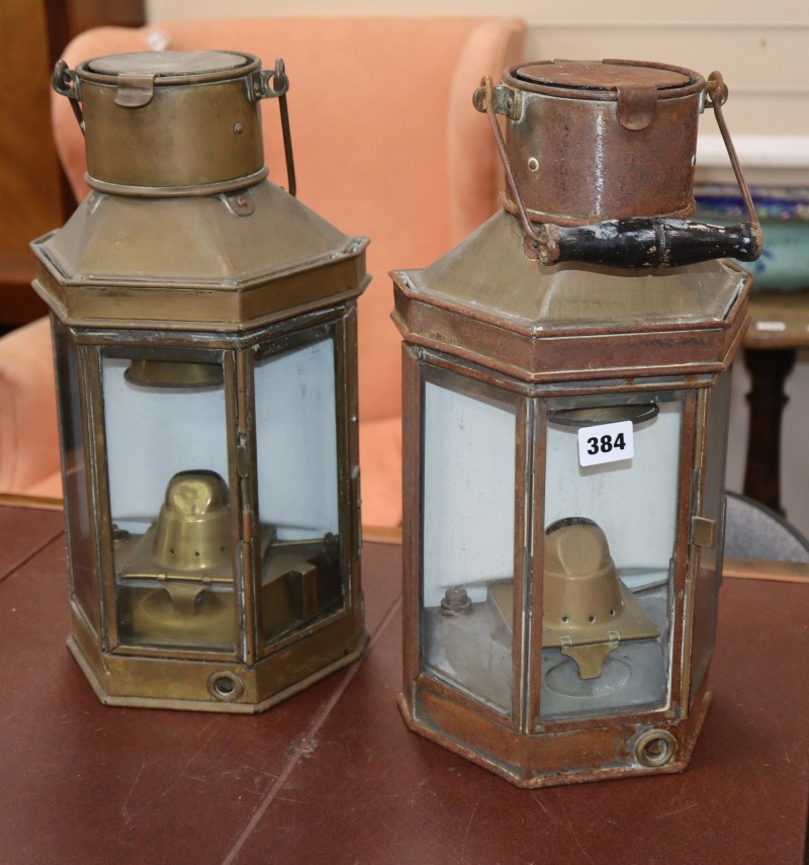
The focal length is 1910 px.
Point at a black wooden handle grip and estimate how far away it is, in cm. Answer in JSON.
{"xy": [648, 243], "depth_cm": 96.2}
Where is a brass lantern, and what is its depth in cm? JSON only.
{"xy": [570, 435], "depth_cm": 104.7}
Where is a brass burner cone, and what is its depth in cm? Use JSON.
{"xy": [587, 596], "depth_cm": 105.6}
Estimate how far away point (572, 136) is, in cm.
97.8
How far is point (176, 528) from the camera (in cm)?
113.4
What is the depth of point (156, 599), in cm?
114.5
